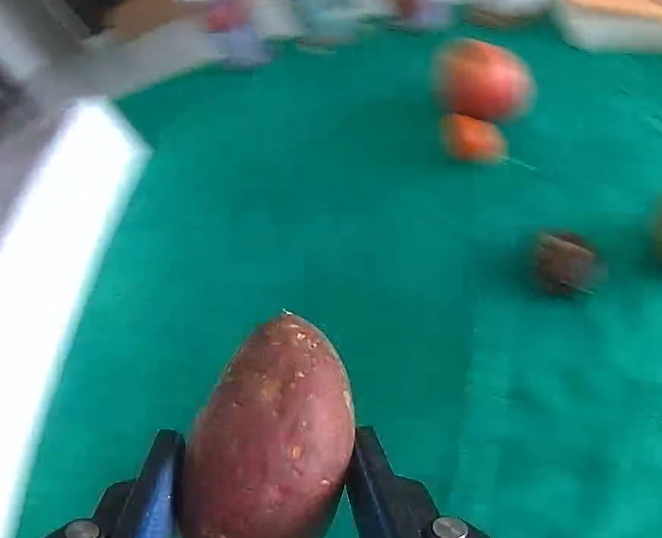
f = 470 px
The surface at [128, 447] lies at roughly 292 mm from the camera.
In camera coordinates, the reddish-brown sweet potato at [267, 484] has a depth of 88 mm.
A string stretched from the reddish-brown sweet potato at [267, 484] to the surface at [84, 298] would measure 388 mm.
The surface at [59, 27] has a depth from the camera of 2873 mm.
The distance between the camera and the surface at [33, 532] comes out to 271 mm.
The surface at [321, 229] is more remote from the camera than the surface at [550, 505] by 155 mm.
